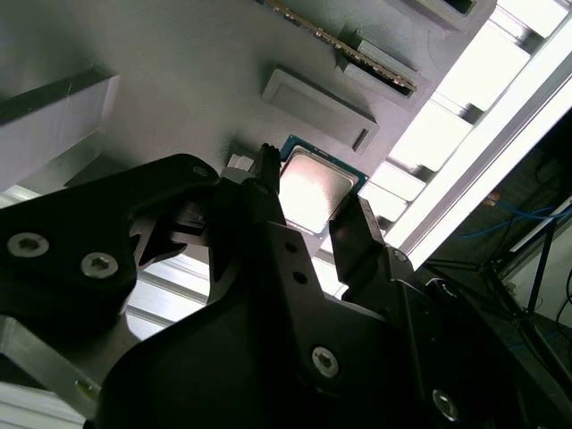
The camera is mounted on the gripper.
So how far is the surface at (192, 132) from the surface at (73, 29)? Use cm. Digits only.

7.1

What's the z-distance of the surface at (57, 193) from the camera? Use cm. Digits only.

8.0

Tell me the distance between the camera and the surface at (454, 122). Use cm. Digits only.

19.1

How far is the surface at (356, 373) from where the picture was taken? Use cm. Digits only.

6.9

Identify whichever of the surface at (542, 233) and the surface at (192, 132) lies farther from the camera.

surface at (542, 233)

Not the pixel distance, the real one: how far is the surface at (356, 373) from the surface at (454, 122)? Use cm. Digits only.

16.5

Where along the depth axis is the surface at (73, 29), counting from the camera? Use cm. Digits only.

16.5

